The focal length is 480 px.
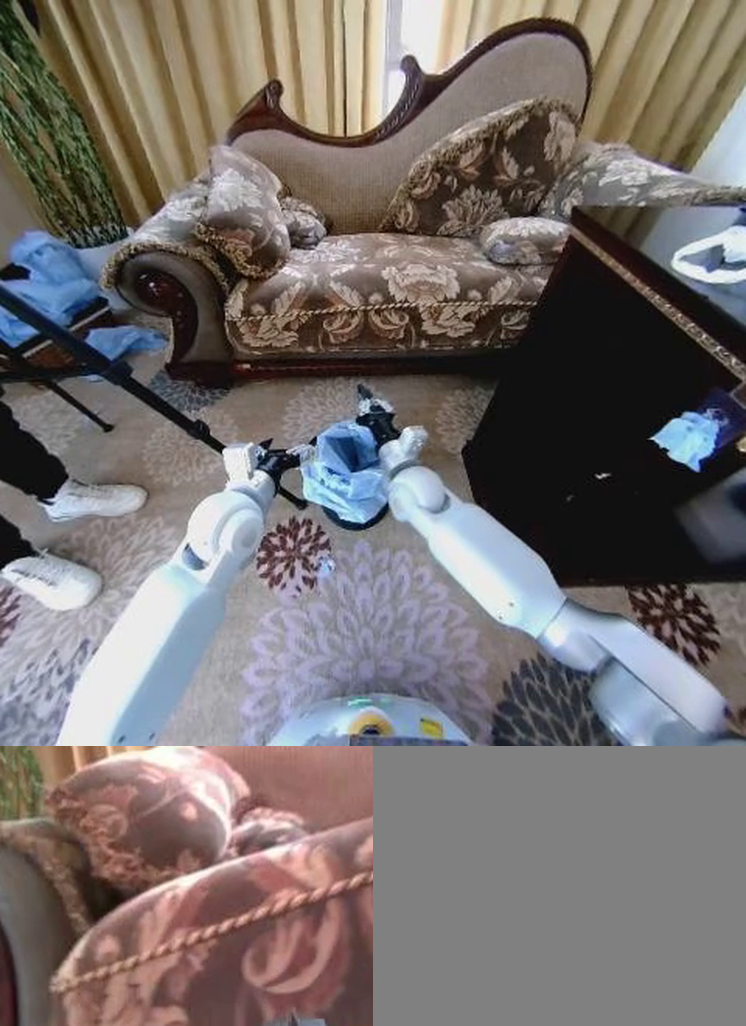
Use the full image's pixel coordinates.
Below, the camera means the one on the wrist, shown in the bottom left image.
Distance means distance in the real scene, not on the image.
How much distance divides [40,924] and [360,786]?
928 millimetres

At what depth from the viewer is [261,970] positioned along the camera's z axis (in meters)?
0.58

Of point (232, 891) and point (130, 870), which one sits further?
point (130, 870)

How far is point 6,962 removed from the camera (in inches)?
32.78

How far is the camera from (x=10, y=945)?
0.83 meters

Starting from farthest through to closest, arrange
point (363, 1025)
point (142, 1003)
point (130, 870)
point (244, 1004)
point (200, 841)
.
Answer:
1. point (200, 841)
2. point (130, 870)
3. point (142, 1003)
4. point (244, 1004)
5. point (363, 1025)

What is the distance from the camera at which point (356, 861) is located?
1.787 feet

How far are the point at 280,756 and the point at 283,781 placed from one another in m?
0.07

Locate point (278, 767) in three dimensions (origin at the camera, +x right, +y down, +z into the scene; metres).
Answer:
(0.292, -0.278, 1.450)

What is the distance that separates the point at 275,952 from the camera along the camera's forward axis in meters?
0.57

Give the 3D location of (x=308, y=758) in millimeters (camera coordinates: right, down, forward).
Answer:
(376, -295, 1414)

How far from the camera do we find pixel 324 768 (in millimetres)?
1379

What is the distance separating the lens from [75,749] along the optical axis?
2.58 meters

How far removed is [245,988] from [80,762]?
7.022 feet

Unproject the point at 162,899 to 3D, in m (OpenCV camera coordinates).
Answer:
(-0.031, 0.015, 0.689)

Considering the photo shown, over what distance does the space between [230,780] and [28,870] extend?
2.120 ft

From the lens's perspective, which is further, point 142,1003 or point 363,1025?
point 142,1003

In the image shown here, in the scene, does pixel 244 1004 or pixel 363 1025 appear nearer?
pixel 363 1025

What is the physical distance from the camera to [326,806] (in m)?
1.35

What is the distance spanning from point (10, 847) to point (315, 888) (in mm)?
527

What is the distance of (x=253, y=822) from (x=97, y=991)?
620 millimetres

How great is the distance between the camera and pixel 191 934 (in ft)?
2.07

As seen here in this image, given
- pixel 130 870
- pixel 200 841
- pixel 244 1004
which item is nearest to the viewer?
pixel 244 1004
